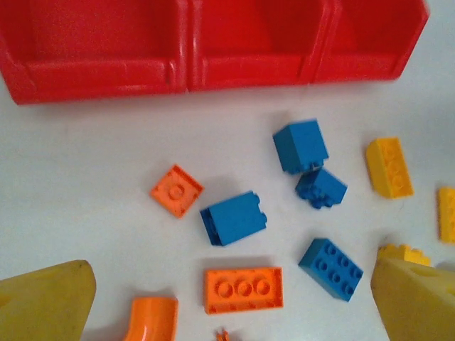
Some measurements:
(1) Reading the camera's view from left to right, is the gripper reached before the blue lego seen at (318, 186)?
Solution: Yes.
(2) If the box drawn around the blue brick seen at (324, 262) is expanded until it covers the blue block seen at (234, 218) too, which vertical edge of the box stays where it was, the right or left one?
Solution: Right.
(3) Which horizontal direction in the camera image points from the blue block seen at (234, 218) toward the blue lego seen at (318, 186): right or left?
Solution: Right.
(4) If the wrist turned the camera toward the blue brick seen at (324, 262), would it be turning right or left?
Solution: Right.
